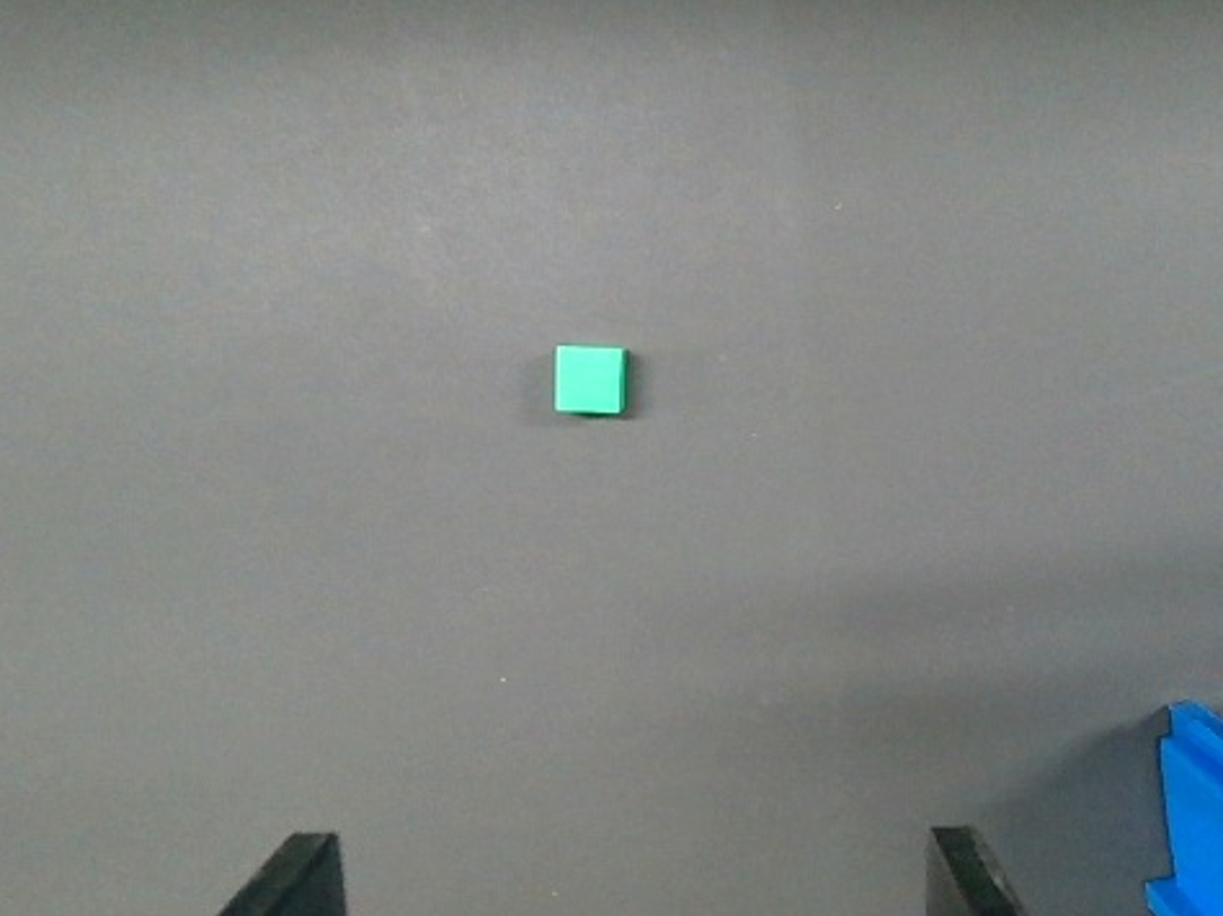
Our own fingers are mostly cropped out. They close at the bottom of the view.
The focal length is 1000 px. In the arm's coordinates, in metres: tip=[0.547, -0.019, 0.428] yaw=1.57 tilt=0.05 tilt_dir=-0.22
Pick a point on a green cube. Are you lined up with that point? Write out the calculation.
Green cube: at (592, 380)
Where the gripper would land: (693, 524)
Offset right in the picture ≈ -0.055 m
Offset up in the picture ≈ 0.085 m
Picture right, in the arm's axes = (cos(yaw), sin(yaw)) = (cos(1.57), sin(1.57)) = (0.001, 1.000)
Picture up, in the arm's axes = (-sin(yaw), cos(yaw)) = (-1.000, 0.001)
Move = offset right × picture right + offset up × picture up = -0.055 × (0.001, 1.000) + 0.085 × (-1.000, 0.001) = (-0.085, -0.055) m
New position = tip + move = (0.547, -0.019) + (-0.085, -0.055) = (0.462, -0.074) m
Length of the move = √((-0.085)² + (-0.055)²) = 0.101 m
Lined up (within 0.02 m)? 0.101 ≥ 0.02, so no
